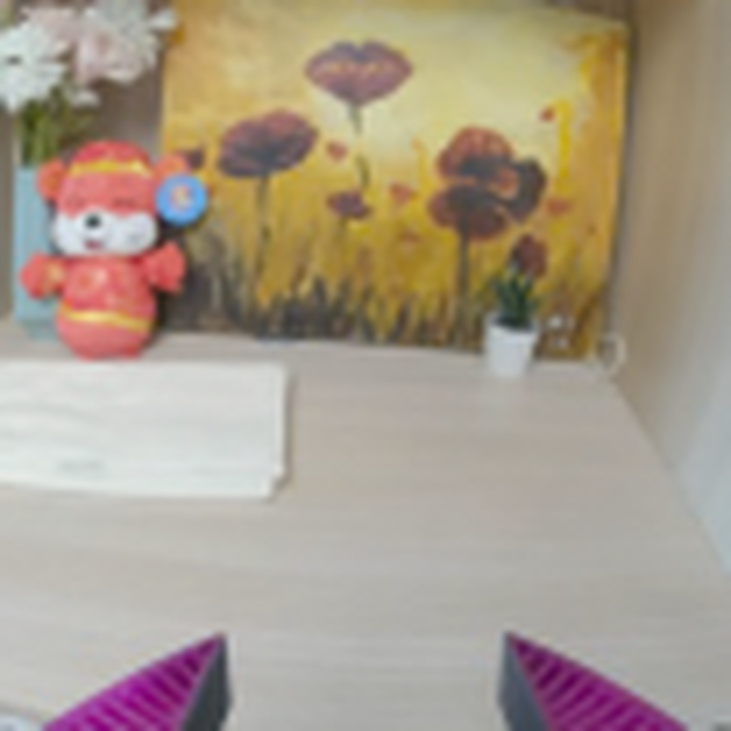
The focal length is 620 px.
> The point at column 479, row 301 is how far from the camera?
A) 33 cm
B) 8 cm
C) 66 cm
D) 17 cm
C)
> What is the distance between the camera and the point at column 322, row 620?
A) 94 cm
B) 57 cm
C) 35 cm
C)
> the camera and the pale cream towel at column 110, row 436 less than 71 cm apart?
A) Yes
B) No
A)
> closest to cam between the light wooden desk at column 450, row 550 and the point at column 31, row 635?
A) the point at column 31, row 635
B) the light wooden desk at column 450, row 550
A)
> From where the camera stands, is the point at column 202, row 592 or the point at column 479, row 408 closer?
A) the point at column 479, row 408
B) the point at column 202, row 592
B)
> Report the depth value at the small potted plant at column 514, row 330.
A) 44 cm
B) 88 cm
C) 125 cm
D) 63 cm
D)
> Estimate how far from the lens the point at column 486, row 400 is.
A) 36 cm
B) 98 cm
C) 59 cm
C)
